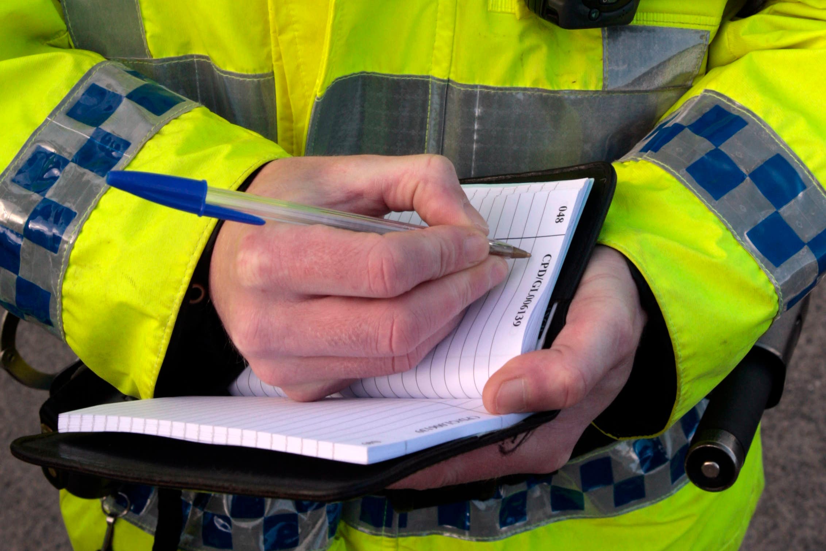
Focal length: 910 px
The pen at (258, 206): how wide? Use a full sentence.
Edge to edge, the pen at (258, 206) spans 0.3 inches.

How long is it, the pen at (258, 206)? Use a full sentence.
The actual length of the pen at (258, 206) is close to 5.3 inches.

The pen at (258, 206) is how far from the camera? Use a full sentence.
The photo places the pen at (258, 206) at a depth of 11.5 inches.

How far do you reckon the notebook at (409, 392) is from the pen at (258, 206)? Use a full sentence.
As the crow flies, the notebook at (409, 392) to the pen at (258, 206) is 3.4 inches.

